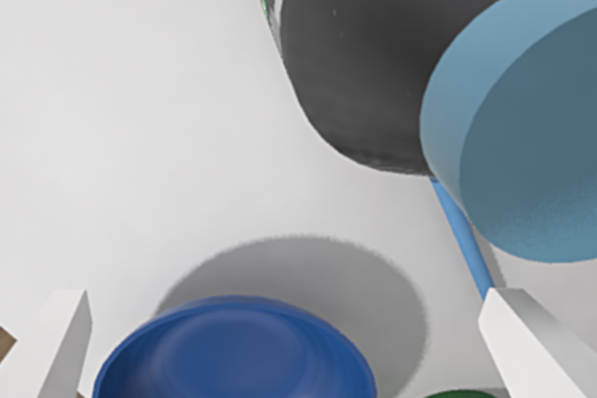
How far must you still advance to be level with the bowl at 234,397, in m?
Around 0.141 metres

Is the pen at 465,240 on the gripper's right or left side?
Right

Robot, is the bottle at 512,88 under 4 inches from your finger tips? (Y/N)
Y

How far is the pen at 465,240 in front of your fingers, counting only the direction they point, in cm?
Around 14.0 centimetres

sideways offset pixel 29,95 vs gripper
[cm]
9.1 centimetres to the left

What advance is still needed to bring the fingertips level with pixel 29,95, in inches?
Around 5.9 inches

